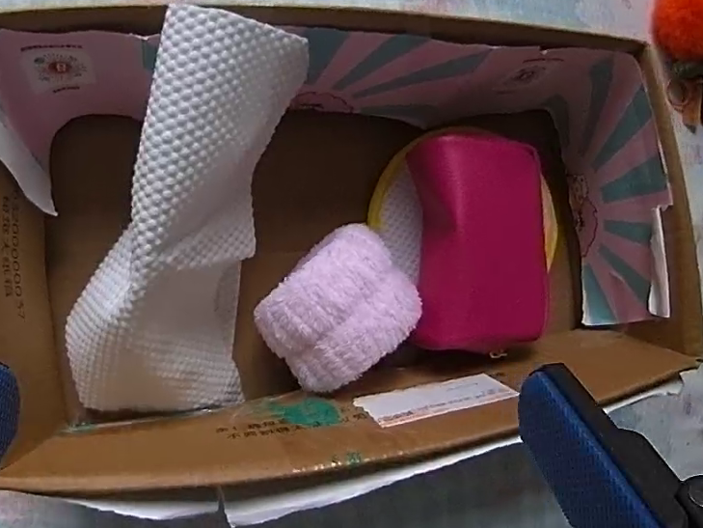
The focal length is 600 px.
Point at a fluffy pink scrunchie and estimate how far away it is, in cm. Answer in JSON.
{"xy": [343, 308], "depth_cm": 24.3}
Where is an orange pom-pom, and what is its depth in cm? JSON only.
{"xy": [696, 13], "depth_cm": 33.6}
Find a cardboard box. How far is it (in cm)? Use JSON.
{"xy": [21, 264], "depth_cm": 23.9}
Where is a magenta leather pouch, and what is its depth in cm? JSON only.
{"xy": [482, 282], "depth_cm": 25.8}
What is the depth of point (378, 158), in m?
0.321
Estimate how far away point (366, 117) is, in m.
0.322
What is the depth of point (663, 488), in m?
0.063
